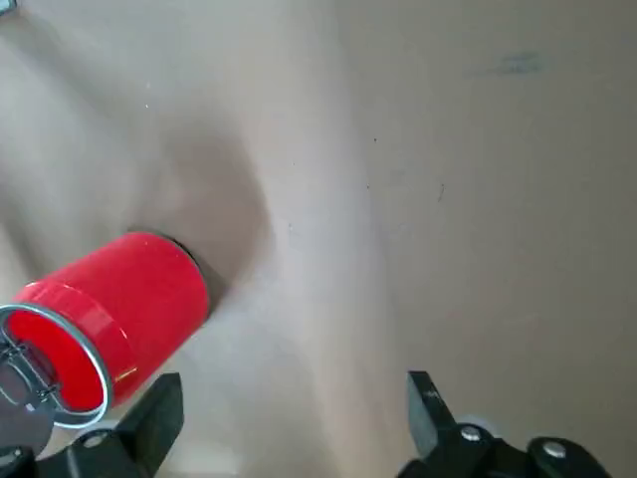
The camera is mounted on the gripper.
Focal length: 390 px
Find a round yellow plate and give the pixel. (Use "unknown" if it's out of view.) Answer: unknown
